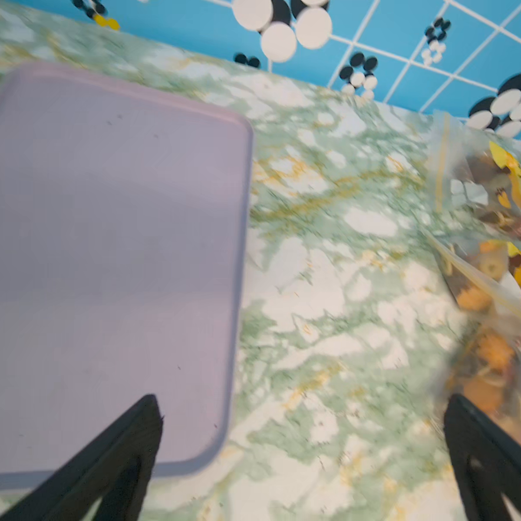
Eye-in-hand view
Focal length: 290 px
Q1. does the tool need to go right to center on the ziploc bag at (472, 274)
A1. yes

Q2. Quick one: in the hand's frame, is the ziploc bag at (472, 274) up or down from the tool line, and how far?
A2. down by 0.106 m

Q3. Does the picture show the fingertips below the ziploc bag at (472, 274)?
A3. yes

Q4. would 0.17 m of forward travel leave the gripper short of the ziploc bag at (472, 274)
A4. yes

